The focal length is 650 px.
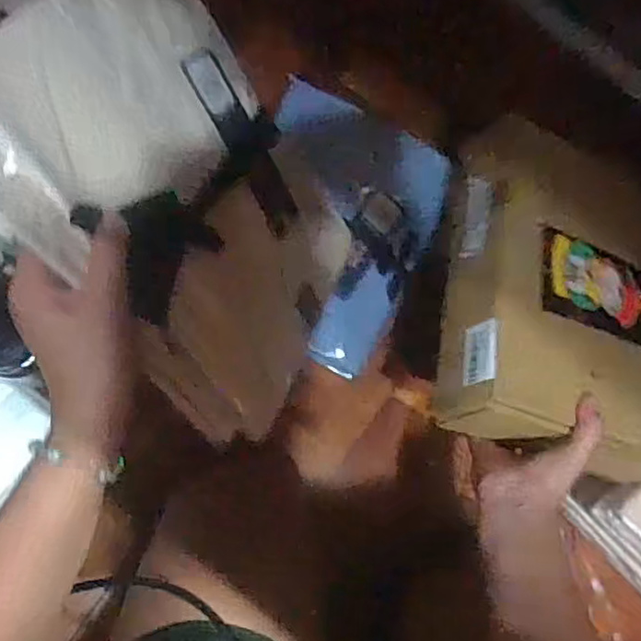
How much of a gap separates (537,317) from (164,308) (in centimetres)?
31.9

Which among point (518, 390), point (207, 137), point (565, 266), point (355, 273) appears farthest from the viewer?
point (355, 273)

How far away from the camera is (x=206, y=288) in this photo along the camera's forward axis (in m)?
0.375

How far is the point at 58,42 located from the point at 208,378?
0.188 m

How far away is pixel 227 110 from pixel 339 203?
27.1 cm

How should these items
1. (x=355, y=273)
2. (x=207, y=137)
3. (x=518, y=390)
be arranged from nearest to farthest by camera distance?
(x=207, y=137) < (x=518, y=390) < (x=355, y=273)

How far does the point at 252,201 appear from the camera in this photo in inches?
16.50

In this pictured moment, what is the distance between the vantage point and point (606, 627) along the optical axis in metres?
0.741

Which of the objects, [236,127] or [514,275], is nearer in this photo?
[236,127]

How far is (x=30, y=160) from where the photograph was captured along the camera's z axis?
11.84 inches

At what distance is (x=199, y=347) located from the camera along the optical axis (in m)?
0.370

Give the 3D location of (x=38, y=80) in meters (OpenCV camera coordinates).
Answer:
(-0.133, -0.112, 0.305)

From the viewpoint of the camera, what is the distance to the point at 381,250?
712 millimetres

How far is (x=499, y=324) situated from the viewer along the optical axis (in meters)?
0.519

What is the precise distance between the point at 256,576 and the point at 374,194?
1.323 ft

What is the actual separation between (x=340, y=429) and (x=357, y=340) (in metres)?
0.114

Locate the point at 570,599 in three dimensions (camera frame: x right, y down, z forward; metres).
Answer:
(0.164, 0.185, 0.432)

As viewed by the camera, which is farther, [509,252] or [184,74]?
[509,252]

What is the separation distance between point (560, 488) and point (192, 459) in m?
0.320

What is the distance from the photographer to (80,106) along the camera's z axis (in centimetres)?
32.5

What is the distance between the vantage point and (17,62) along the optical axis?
0.977 feet

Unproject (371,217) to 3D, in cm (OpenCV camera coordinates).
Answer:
(5.1, -10.5, 70.0)

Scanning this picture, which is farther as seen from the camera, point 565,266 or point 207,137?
point 565,266
